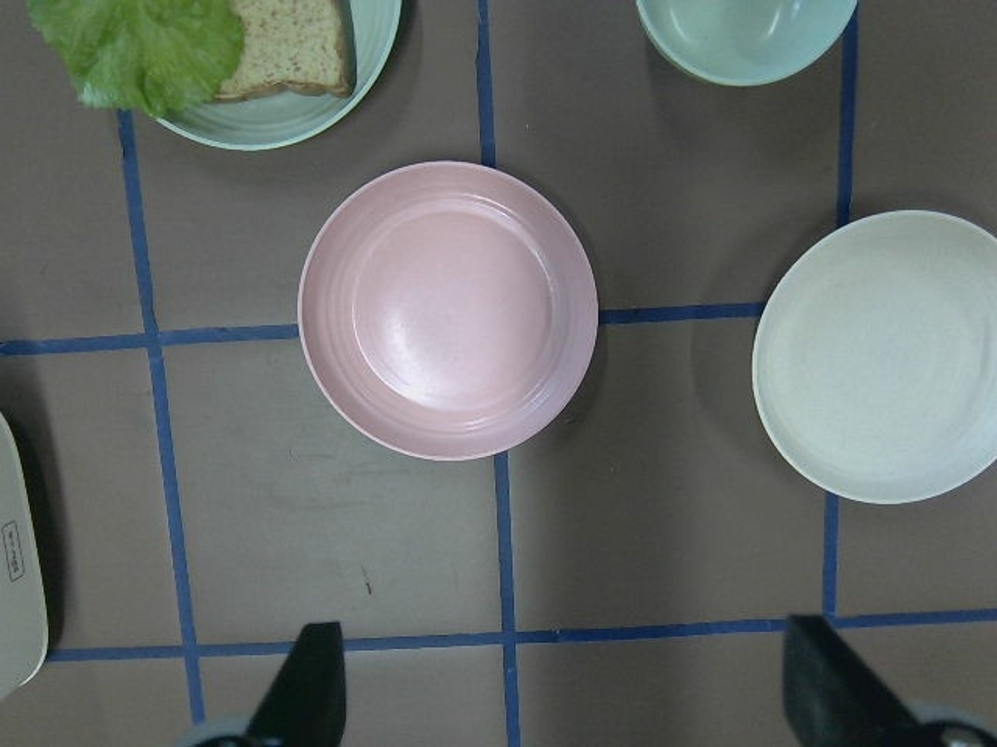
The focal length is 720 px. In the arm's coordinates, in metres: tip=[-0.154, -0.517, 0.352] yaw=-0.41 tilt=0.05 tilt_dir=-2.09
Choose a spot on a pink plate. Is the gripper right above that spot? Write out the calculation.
Pink plate: pixel (447, 308)
Where the gripper would land: (523, 378)
Offset right in the picture ≈ -0.052 m
Offset up in the picture ≈ 0.050 m
Picture right, in the arm's axes = (cos(yaw), sin(yaw)) = (cos(-0.41), sin(-0.41)) = (0.917, -0.399)
Picture up, in the arm's axes = (-sin(yaw), cos(yaw)) = (0.399, 0.917)
Move = offset right × picture right + offset up × picture up = -0.052 × (0.917, -0.399) + 0.050 × (0.399, 0.917) = (-0.028, 0.067) m
Goal = tip + move = (-0.154, -0.517) + (-0.028, 0.067) = (-0.182, -0.450) m
Distance to move = √((-0.028)² + 0.067²) = 0.073 m
Lined up (within 0.02 m)? 0.073 ≥ 0.02, so no
